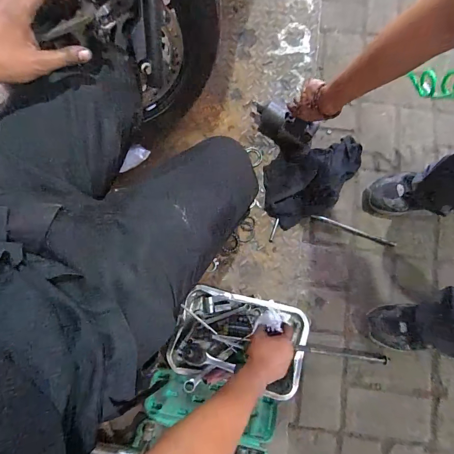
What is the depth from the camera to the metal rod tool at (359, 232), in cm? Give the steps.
Opposite edges: (312, 216), (394, 246)
Actual size parallel to the image plane ≈ 22.5 cm
Size in pixels = √((394 − 312)² + (246 − 216)²) = 87 px
Focal length ≈ 310 px
Depth = focal length × actual size ÷ size in pixels = 310 × 22.5 ÷ 87 = 80.2 cm
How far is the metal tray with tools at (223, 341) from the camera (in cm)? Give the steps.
Opposite edges: (169, 341), (301, 372)
Actual size parallel to the image plane ≈ 31.3 cm
Size in pixels = √((301 − 169)² + (372 − 341)²) = 136 px
Depth = focal length × actual size ÷ size in pixels = 310 × 31.3 ÷ 136 = 71.3 cm
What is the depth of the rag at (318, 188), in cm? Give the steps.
Opposite edges: (263, 187), (361, 161)
Actual size parallel to the image plane ≈ 26.1 cm
Size in pixels = √((361 − 263)² + (187 − 161)²) = 101 px
Depth = focal length × actual size ÷ size in pixels = 310 × 26.1 ÷ 101 = 80.1 cm
